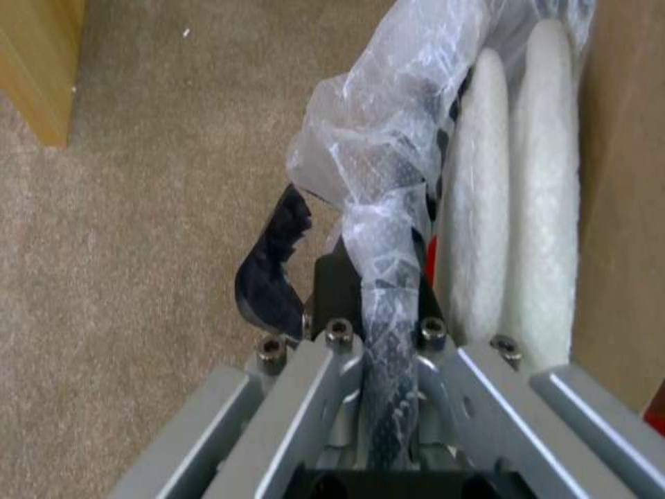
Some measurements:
Check which of pixel 133,330 and pixel 193,53 is farther from the camera. Answer in JSON.
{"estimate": "pixel 193,53"}
Not the pixel distance, the real one: how far is pixel 226,33 from pixel 133,330, in centimetres? Answer in JSON.
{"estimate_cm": 37.7}
how far away is pixel 84,473 from pixel 106,161
Use centimetres. Answer in JSON.
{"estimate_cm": 28.3}
Which sits in front relative to the camera, pixel 226,33 or pixel 96,429? Answer in JSON.
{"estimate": "pixel 96,429"}
